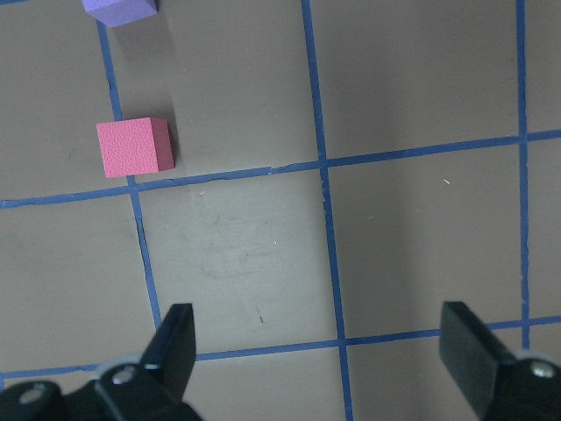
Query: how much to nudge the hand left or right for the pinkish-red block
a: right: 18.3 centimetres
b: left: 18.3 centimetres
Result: b: left: 18.3 centimetres
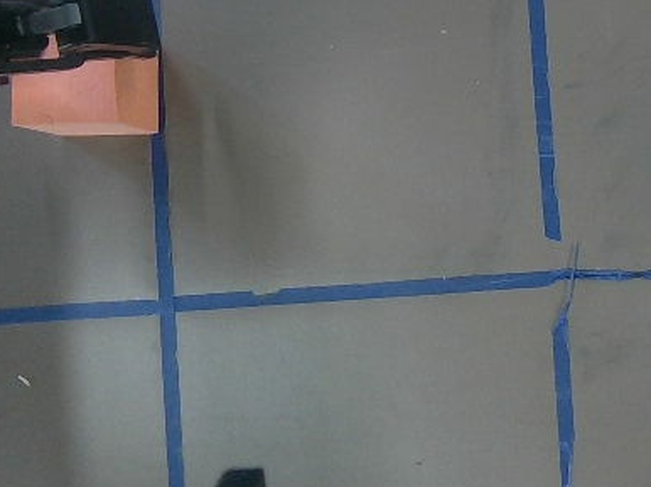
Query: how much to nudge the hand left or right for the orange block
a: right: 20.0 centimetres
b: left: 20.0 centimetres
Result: b: left: 20.0 centimetres
